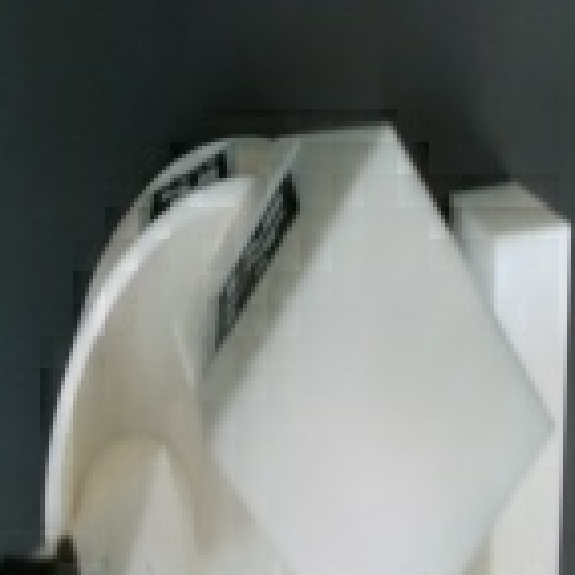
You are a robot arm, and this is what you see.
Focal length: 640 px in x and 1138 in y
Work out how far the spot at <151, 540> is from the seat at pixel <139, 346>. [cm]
around 3.7 centimetres
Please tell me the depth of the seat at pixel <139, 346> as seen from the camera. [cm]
around 17.1 centimetres
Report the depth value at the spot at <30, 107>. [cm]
around 17.2 centimetres
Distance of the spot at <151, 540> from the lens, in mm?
around 144 millimetres
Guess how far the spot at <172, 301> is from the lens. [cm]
around 17.1 centimetres
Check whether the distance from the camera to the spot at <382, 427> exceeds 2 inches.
yes
